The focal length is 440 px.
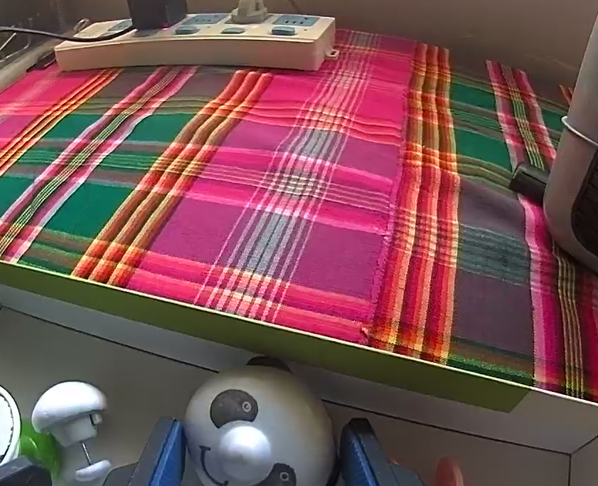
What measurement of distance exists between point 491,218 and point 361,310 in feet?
0.297

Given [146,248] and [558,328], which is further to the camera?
[146,248]

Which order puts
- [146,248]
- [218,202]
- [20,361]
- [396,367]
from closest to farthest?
[396,367]
[20,361]
[146,248]
[218,202]

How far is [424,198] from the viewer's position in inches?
8.29

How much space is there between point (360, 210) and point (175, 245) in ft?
0.280

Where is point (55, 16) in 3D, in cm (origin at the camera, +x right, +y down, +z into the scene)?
(-30.8, -32.2, 46.6)

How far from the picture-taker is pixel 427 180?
219mm

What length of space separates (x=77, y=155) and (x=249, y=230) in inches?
5.33

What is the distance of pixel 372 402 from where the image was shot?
0.407ft

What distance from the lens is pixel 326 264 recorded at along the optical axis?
178 mm

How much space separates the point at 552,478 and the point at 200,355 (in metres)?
0.126

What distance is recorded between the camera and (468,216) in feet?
0.662

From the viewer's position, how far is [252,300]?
0.538 feet

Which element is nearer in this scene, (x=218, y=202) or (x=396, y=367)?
(x=396, y=367)

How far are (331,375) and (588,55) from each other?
16.6 cm

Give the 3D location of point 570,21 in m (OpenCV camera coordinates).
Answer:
(0.269, -0.231, 0.332)

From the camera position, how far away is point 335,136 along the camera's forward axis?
0.245m

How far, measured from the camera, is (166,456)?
0.298 ft

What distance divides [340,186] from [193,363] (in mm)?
116

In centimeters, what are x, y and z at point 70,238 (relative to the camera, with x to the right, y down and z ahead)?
(-10.8, -0.5, 18.9)

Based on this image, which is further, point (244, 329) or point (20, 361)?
point (20, 361)

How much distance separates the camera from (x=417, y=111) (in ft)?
0.906

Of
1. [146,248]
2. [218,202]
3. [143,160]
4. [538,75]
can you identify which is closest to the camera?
[146,248]
